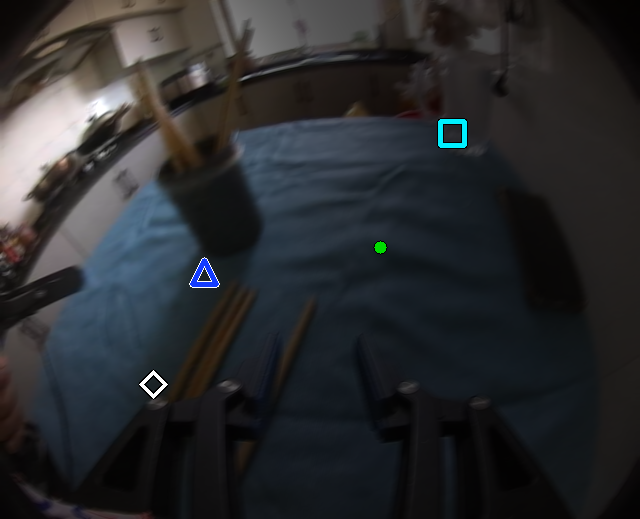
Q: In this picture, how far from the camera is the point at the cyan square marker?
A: 0.289 meters.
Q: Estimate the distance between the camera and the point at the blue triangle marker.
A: 0.227 meters or so.
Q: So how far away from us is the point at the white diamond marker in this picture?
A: Approximately 0.162 meters.
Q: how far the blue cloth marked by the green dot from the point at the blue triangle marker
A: It's about 0.169 meters.
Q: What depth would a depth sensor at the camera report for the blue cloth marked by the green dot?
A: Close to 0.207 meters.
